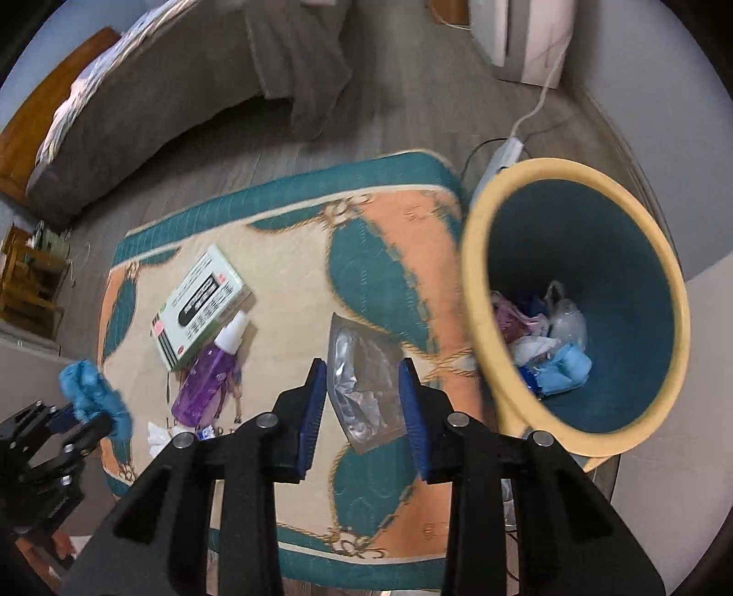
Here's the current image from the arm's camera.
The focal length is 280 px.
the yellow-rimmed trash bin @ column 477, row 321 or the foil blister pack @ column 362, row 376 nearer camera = The foil blister pack.
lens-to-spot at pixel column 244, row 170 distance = 25.8 in.
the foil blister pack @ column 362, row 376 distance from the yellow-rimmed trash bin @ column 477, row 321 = 3.4 in.
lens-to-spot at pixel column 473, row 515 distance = 1.7 in.
